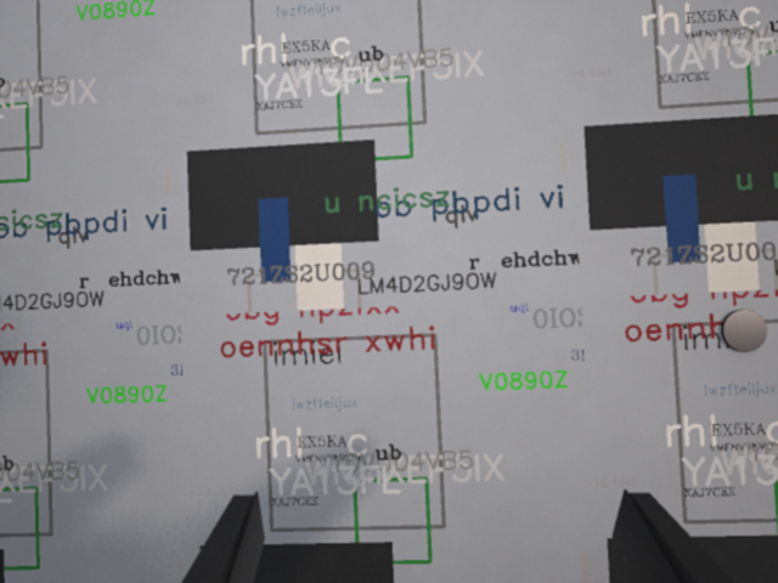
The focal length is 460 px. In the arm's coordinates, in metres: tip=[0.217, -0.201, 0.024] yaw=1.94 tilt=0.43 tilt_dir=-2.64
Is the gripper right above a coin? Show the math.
Coin: at (743, 330)
Spot straight below the gripper: (428, 422)
Error right in the image ≈ 0.139 m
Error up in the image ≈ 0.044 m
Image right, in the arm's axes = (cos(yaw), sin(yaw)) = (cos(1.94), sin(1.94)) = (-0.361, 0.933)
Image up, in the arm's axes = (-sin(yaw), cos(yaw)) = (-0.933, -0.361)
Move = error right * image right + error up * image up = 0.139 * (-0.361, 0.933) + 0.044 * (-0.933, -0.361) = (-0.091, 0.114) m
Goal = tip + move = (0.217, -0.201) + (-0.091, 0.114) = (0.126, -0.087) m
Distance to move = sqrt((-0.091)^2 + 0.114^2) = 0.146 m
Lined up (within 0.02 m)? 0.146 >= 0.02, so no
